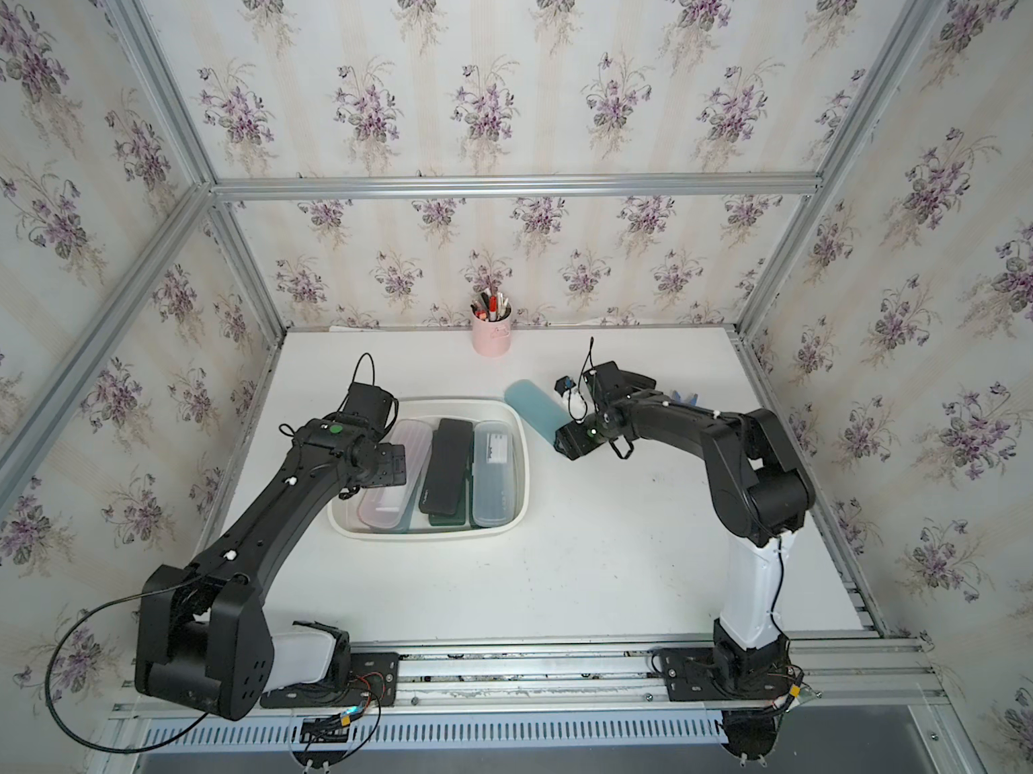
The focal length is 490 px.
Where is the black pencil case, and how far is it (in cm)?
(449, 452), 95.5 cm
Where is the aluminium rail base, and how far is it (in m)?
(455, 697), 0.734 m
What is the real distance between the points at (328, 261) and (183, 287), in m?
0.298
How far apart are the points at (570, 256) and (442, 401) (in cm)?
45.1
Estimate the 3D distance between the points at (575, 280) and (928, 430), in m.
0.708
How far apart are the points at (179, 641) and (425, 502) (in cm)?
47.4
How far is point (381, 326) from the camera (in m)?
1.253
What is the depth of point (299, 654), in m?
0.569
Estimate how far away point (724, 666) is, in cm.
66.2
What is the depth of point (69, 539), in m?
0.664
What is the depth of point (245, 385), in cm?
112.6
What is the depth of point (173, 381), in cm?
88.4
